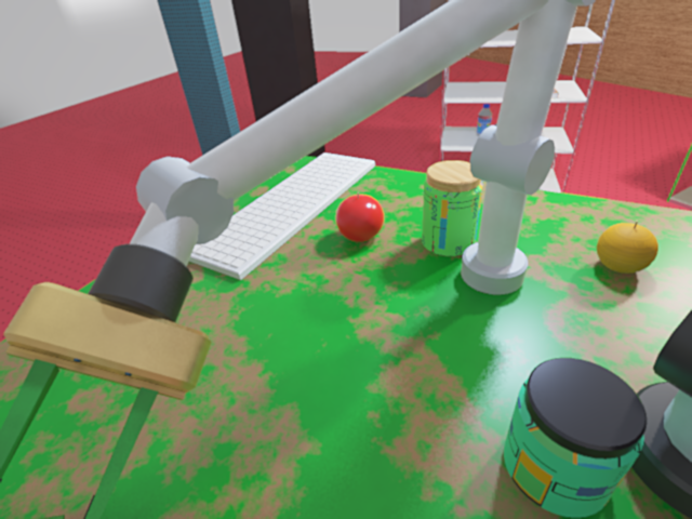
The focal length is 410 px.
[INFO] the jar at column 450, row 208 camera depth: 57.4 cm.
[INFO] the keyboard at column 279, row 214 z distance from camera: 74.2 cm.
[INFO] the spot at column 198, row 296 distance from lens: 59.8 cm.
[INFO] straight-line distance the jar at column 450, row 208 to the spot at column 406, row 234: 12.6 cm.
